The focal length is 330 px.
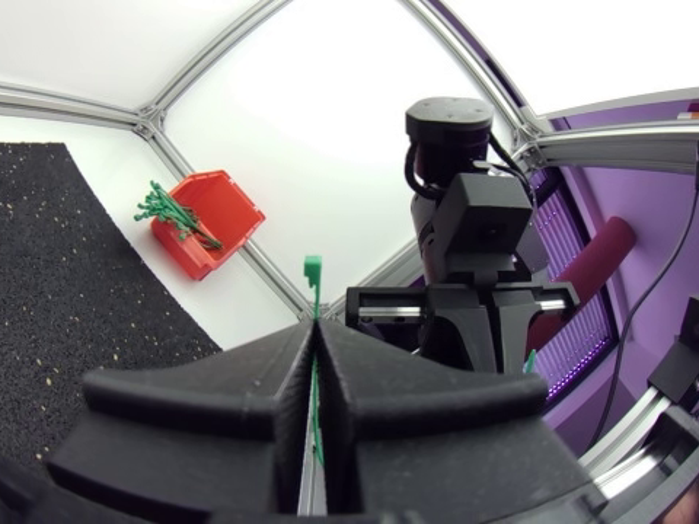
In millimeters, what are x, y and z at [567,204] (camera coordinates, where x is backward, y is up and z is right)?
(-2554, 482, 2039)

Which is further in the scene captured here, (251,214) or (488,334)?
(251,214)

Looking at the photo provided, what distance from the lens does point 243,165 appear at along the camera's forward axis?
2.483ft

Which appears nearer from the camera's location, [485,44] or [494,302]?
[494,302]

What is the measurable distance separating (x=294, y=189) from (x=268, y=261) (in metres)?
0.187

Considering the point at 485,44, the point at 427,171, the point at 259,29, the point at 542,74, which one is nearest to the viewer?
the point at 427,171

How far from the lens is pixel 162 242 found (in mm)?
494

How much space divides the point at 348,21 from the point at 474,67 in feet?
1.106

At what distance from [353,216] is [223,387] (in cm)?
77.3

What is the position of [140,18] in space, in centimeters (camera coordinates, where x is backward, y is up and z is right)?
(-39.1, 44.8, -37.5)

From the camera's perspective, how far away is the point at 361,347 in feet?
0.237

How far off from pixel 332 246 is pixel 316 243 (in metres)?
0.041

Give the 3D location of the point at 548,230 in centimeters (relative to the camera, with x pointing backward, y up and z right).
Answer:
(-262.1, 24.8, 182.7)

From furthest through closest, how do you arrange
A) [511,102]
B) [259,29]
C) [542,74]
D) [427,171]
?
[511,102]
[259,29]
[542,74]
[427,171]

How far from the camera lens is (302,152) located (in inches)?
29.77

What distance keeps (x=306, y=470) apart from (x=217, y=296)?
0.339 m

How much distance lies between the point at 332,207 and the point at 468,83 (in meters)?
0.483

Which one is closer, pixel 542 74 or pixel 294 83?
pixel 542 74

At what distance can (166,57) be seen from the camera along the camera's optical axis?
0.563 metres

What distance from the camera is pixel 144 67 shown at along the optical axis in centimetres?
53.3

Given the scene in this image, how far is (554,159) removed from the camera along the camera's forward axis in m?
0.686

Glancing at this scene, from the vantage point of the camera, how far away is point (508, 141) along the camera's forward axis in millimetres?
766

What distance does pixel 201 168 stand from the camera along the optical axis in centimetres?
75.1
